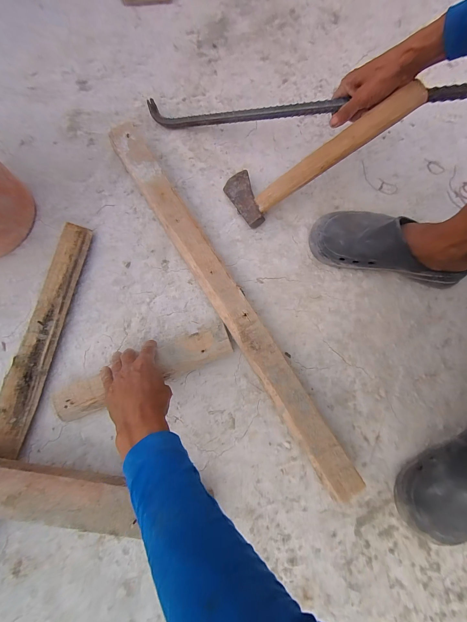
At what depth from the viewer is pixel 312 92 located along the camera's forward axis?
0.58 m

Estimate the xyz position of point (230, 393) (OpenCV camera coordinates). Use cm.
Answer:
(-0.6, 14.5, 43.9)

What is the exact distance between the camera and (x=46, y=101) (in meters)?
0.60

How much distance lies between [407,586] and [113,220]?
0.80m

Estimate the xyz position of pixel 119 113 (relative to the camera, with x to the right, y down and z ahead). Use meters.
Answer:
(-0.265, -0.459, 0.582)

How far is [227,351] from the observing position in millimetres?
425

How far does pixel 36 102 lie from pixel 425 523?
111.4 cm

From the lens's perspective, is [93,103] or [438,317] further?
[93,103]

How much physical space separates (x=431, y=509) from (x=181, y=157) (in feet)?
2.46

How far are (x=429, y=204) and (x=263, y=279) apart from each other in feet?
1.22

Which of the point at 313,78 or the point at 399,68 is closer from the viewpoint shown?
the point at 399,68

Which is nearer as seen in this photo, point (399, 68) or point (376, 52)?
point (399, 68)

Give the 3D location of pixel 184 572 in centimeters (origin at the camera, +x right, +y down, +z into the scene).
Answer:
(-3.4, 18.1, 17.3)

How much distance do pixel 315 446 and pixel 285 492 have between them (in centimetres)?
10.0

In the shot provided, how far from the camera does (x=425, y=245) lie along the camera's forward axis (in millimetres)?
384

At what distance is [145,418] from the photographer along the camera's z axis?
28.5cm

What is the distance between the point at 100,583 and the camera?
38.3cm

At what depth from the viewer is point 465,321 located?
1.472ft

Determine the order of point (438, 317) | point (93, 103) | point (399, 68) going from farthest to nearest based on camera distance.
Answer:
1. point (93, 103)
2. point (438, 317)
3. point (399, 68)

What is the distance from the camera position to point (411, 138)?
0.55 m

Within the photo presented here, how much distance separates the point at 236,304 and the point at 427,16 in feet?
3.01

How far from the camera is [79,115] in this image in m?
0.58

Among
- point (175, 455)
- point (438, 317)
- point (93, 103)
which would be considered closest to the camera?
point (175, 455)
